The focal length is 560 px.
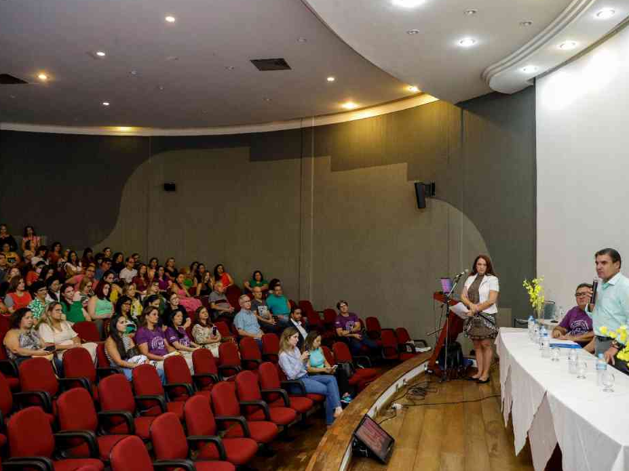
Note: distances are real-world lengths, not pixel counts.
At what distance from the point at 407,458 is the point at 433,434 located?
531 mm

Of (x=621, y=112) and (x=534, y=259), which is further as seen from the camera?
(x=534, y=259)

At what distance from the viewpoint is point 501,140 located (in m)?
7.34

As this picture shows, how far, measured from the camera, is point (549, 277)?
6.37 m

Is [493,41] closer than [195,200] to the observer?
Yes

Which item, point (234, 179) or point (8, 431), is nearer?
point (8, 431)

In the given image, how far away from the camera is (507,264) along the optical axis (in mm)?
7244

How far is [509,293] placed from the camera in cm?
716

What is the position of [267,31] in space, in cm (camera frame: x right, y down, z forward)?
(-51, -224, 618)

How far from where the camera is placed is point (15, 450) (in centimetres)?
310

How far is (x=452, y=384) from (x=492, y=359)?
4.52 feet

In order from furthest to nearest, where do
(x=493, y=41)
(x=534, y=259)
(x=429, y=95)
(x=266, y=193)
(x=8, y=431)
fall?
(x=266, y=193) → (x=429, y=95) → (x=534, y=259) → (x=493, y=41) → (x=8, y=431)

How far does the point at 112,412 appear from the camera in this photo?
394 cm

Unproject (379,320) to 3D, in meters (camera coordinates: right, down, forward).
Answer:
(1.06, 1.39, 9.23)

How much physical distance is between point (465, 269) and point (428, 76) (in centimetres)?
271

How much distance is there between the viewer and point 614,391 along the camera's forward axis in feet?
9.72

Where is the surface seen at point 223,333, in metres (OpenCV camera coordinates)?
(-1.15, 1.23, 7.13)

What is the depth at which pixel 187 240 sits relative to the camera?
1134cm

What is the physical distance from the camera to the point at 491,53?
234 inches

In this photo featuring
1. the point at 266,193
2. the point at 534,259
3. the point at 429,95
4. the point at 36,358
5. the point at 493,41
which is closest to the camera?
the point at 36,358

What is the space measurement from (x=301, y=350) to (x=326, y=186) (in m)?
4.71

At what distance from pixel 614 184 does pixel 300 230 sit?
6037 mm

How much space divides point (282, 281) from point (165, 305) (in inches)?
133
